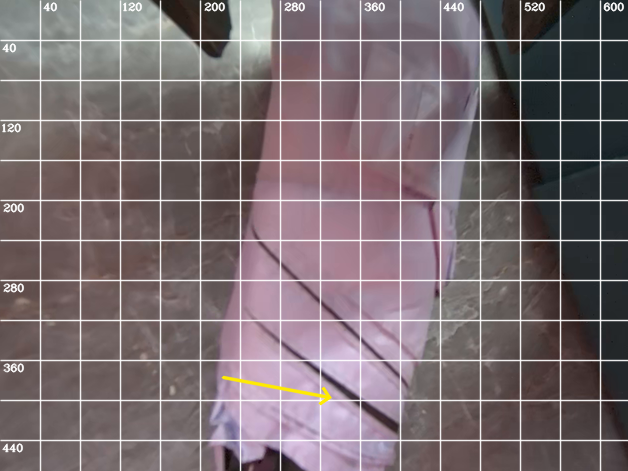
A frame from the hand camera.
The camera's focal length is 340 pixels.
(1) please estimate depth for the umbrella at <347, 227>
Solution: Around 9.3 cm
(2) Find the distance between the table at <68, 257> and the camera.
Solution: Around 12.8 cm
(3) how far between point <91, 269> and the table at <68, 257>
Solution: Around 0.8 cm
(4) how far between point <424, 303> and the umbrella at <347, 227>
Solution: Around 3.3 cm
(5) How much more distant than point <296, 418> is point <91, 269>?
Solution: Around 3.4 cm
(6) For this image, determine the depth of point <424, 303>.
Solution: Around 9.9 cm
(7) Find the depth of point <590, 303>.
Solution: Around 10.8 cm
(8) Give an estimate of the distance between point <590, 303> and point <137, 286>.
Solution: Around 16.1 cm
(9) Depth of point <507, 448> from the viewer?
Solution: Around 12.2 cm
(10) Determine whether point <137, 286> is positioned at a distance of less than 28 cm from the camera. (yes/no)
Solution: Yes
